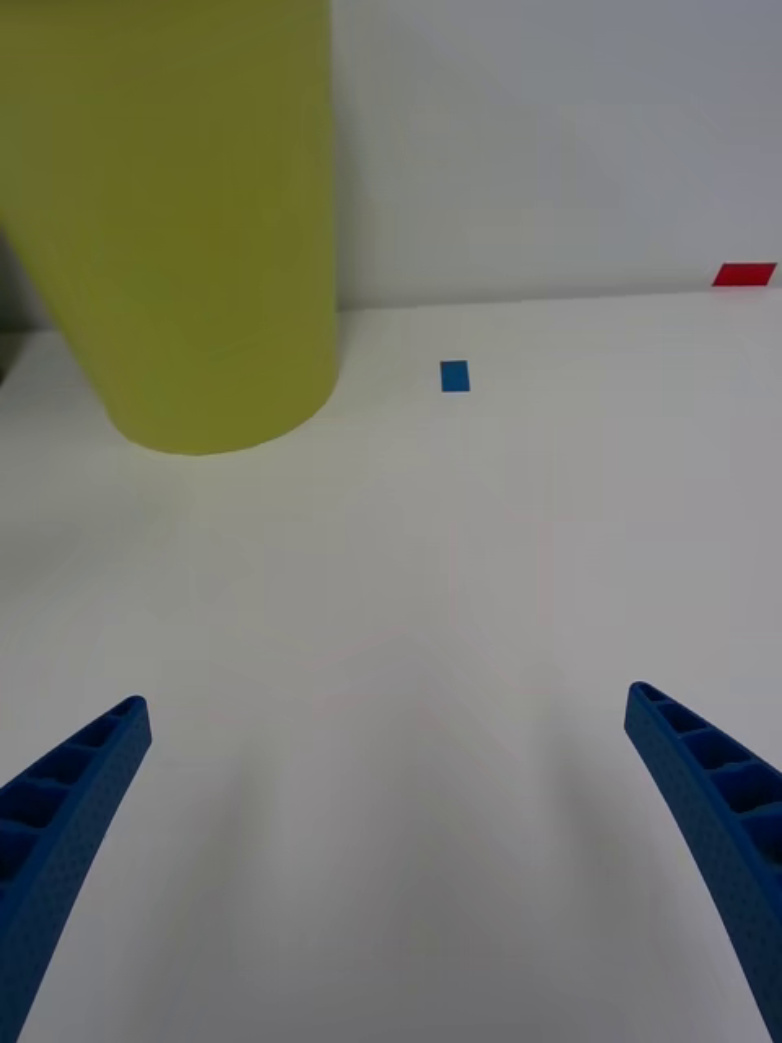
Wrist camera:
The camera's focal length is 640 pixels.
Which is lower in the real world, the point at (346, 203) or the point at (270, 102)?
the point at (346, 203)
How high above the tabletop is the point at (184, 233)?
13.4 cm
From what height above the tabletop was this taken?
24.5 cm
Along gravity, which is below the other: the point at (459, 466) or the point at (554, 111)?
the point at (459, 466)
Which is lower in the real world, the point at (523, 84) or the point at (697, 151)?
the point at (697, 151)
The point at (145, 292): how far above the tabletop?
10.8 cm
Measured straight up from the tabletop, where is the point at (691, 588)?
0.0 cm
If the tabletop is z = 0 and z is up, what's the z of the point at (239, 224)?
13.3 cm
